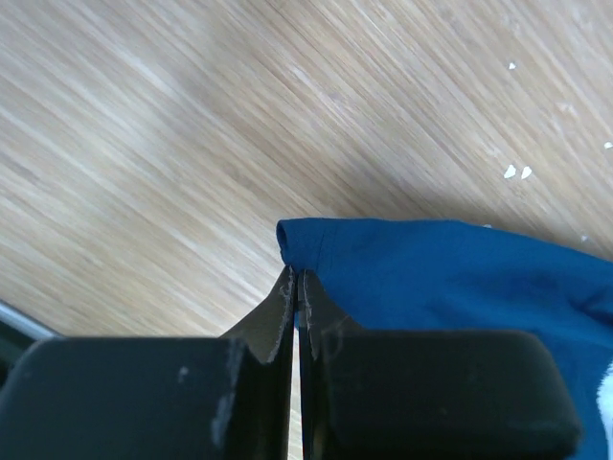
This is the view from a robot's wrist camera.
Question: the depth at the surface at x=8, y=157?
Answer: Estimated at 20.0 cm.

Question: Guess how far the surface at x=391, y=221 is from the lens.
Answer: Looks like 21.5 cm.

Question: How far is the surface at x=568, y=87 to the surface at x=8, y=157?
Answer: They're about 31.2 cm apart.

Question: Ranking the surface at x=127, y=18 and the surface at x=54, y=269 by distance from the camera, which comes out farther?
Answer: The surface at x=54, y=269.

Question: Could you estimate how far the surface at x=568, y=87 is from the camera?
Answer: 21.0 cm or so.

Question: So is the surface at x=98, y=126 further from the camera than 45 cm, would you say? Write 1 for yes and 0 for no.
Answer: 0

